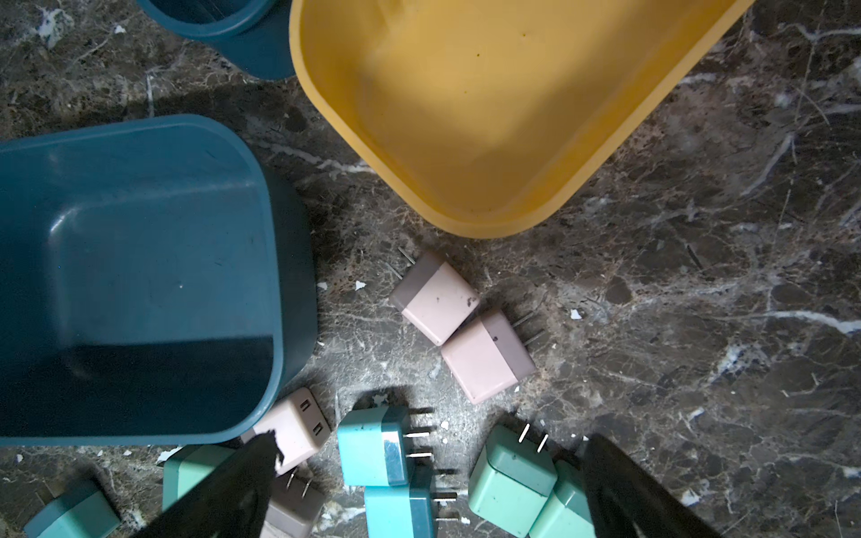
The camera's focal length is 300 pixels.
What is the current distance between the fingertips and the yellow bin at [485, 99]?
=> roughly 19.4 centimeters
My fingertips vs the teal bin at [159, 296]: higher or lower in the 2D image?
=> lower
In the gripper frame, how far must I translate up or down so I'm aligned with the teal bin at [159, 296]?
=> down by 3.2 centimeters
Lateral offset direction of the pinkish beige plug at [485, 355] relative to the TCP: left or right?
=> right
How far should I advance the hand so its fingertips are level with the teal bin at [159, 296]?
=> roughly 13.9 centimeters
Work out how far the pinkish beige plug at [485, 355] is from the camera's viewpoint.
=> roughly 18.3 centimeters
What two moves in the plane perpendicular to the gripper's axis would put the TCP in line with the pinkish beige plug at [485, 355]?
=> right by 3.5 centimeters / down by 3.5 centimeters
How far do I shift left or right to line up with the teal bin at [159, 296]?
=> left by 21.0 centimeters
